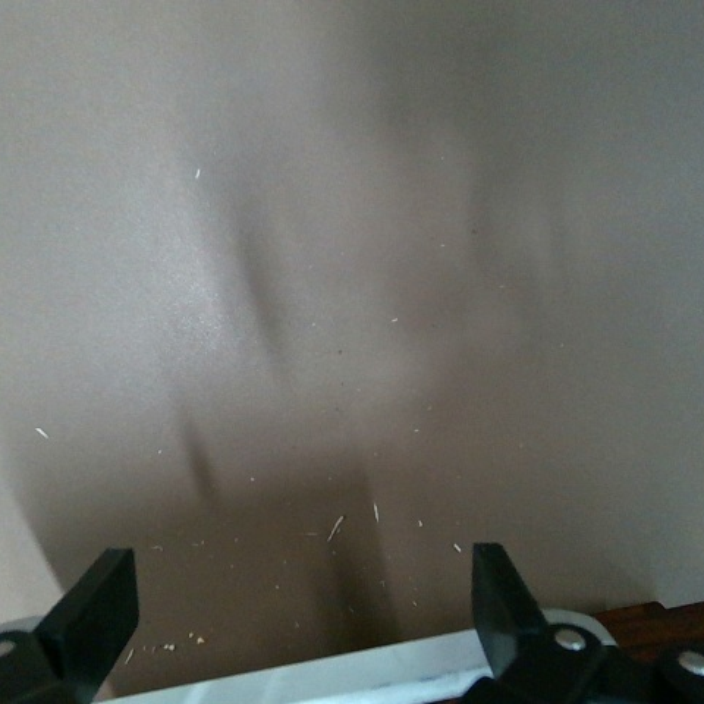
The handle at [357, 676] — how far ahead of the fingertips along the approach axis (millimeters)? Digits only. 57
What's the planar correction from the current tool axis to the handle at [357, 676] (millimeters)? 20 to the right and 71 down
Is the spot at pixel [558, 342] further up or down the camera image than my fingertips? up
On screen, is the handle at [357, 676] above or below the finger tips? below
